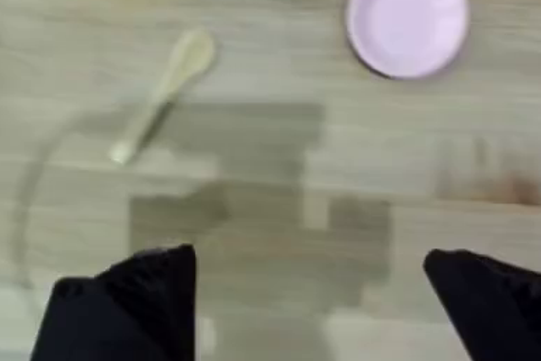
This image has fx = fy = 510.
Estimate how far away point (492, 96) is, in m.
0.360
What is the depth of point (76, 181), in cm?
37.0
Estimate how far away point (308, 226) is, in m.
0.371
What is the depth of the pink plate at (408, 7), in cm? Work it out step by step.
Real size ~ 8.3 cm
Opposite edges: (346, 23), (468, 23)
Size in the image = 468 - 346 = 122 px
Depth = focal length * real size / size in the image = 510 * 8.3 / 122 = 34.7 cm
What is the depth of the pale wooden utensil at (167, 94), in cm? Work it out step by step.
Real size ~ 11.1 cm
Opposite edges: (121, 164), (209, 32)
Size in the image = sqrt((209 - 121)**2 + (164 - 32)**2) = 159 px
Depth = focal length * real size / size in the image = 510 * 11.1 / 159 = 35.6 cm
